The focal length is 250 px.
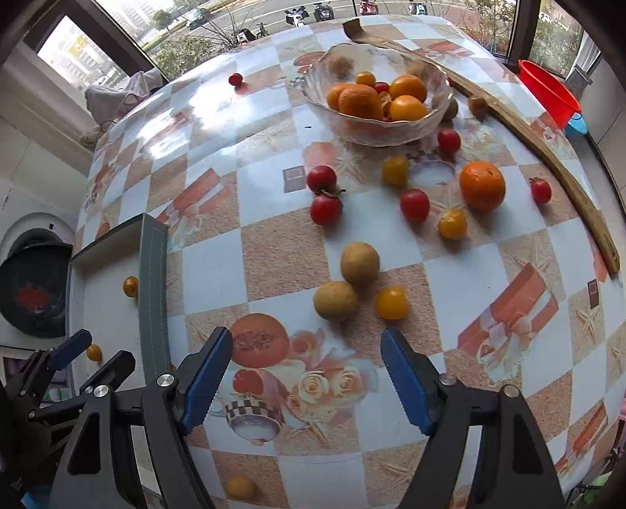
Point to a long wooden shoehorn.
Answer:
(565,183)

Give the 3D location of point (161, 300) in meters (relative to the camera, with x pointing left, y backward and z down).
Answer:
(0.142, -0.193, 0.042)

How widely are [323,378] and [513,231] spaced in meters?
0.187

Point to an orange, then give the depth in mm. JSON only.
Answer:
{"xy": [482, 186], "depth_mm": 135}

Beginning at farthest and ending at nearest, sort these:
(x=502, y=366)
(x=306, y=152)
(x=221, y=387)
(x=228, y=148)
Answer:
(x=228, y=148), (x=306, y=152), (x=221, y=387), (x=502, y=366)

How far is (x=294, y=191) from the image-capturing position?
0.651 feet

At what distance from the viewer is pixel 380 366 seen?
147 millimetres

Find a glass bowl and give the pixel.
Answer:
(390, 126)

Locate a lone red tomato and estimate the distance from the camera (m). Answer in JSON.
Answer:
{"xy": [235, 79], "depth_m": 0.262}

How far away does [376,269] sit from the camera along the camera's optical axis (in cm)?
15.0

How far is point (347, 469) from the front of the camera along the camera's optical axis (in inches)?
4.99

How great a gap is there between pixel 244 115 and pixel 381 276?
233mm

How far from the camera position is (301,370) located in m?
0.158

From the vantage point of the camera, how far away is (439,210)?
0.546 ft

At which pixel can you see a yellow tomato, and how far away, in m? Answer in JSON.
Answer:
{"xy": [392, 302], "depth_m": 0.142}

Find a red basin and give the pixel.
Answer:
(548, 91)

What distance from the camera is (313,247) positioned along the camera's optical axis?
181mm

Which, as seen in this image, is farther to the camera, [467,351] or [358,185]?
[358,185]

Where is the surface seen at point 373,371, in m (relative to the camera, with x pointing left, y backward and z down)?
(-0.041, -0.147, 0.078)

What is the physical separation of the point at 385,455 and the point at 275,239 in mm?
186

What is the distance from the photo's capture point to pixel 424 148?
18.3cm

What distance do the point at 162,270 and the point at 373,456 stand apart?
245 mm

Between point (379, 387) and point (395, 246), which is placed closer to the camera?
point (379, 387)
